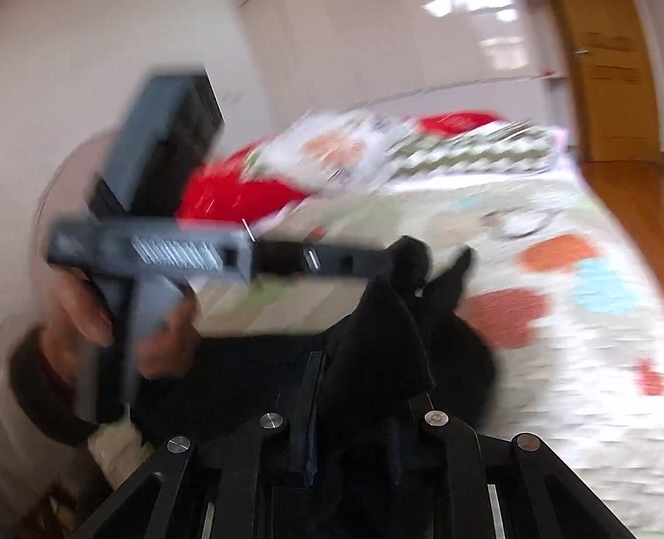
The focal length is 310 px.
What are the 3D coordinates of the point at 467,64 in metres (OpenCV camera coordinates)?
(0.854, -1.360, 1.550)

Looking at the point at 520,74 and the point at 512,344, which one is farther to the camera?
the point at 520,74

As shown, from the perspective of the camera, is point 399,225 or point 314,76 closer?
point 399,225

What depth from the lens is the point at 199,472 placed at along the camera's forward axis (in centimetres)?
6.3

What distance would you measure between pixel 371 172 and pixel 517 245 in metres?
0.526

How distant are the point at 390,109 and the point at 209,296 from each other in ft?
6.478

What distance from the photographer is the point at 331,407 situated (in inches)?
3.35

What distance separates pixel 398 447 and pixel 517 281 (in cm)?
29.1

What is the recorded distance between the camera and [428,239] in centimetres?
44.7

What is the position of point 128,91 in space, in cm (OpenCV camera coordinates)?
(-128.5, -111.4, 137.3)

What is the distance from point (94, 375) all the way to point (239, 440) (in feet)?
0.443

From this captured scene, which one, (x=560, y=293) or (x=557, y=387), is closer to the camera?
(x=557, y=387)

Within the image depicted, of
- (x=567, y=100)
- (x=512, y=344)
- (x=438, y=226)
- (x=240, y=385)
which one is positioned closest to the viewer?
(x=512, y=344)

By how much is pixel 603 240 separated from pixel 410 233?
0.984 ft

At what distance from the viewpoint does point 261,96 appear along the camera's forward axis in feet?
7.514

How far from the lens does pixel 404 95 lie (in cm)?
187.5

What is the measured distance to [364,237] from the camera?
0.524 metres

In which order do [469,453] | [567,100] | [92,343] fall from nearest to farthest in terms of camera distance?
[469,453], [92,343], [567,100]

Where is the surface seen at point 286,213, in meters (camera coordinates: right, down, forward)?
(-0.129, -0.158, 0.852)

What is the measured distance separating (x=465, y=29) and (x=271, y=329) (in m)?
2.142

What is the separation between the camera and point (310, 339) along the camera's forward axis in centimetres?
31.5

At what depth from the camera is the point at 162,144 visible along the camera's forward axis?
0.128 metres

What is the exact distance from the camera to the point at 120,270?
0.115 meters
